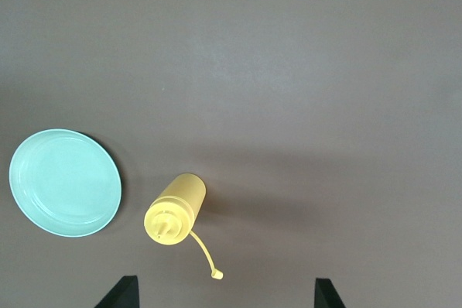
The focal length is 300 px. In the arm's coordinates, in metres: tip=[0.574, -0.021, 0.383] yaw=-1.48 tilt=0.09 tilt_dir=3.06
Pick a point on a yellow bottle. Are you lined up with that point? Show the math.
Yellow bottle: pixel (174, 211)
Spot straight below the gripper: (244, 165)
Offset right in the image ≈ -0.089 m
Offset up in the image ≈ -0.033 m
Image right, in the arm's axes = (cos(yaw), sin(yaw)) = (cos(-1.48), sin(-1.48)) = (0.091, -0.996)
Image up, in the arm's axes = (-sin(yaw), cos(yaw)) = (0.996, 0.091)
Move = offset right × image right + offset up × image up = -0.089 × (0.091, -0.996) + (-0.033) × (0.996, 0.091) = (-0.041, 0.086) m
New position = tip + move = (0.574, -0.021) + (-0.041, 0.086) = (0.533, 0.065) m
Length of the move = √((-0.041)² + 0.086²) = 0.095 m
Lined up (within 0.02 m)? 0.095 ≥ 0.02, so no
